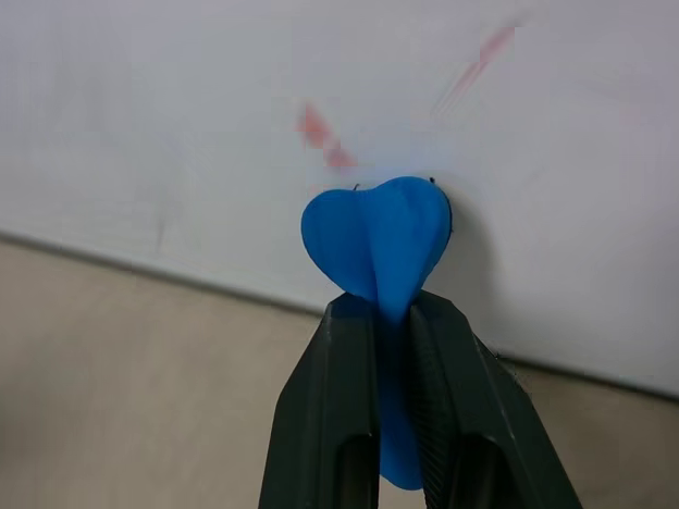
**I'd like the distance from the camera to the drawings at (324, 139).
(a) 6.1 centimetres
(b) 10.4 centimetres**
(b) 10.4 centimetres

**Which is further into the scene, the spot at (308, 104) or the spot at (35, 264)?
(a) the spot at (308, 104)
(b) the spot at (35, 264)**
(b) the spot at (35, 264)

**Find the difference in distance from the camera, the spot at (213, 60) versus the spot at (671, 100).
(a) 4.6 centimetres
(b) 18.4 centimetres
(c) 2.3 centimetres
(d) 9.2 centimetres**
(c) 2.3 centimetres

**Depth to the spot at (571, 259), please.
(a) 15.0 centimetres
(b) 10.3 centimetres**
(b) 10.3 centimetres

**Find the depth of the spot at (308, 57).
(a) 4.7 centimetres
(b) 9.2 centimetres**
(b) 9.2 centimetres

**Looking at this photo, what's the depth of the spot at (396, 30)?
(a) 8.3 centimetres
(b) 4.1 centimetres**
(a) 8.3 centimetres

